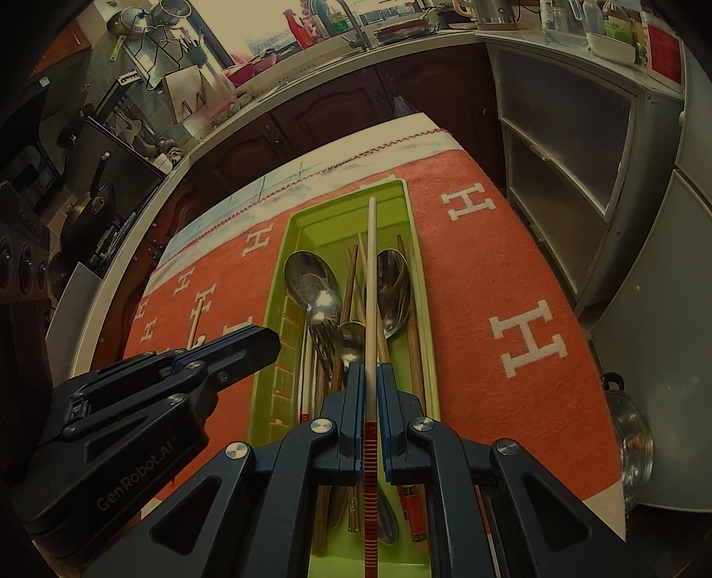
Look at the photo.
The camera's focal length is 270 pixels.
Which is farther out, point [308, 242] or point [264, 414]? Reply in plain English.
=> Point [308, 242] is the more distant one.
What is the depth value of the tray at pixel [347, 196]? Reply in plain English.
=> I'd estimate 24 cm.
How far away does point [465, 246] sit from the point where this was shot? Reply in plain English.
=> 22 cm, roughly.
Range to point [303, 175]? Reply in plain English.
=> That's 40 cm.
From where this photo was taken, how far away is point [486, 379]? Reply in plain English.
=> It's 16 cm away.
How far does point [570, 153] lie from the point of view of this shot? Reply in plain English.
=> 44 cm or so.
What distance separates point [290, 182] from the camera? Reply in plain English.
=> 40 cm from the camera.
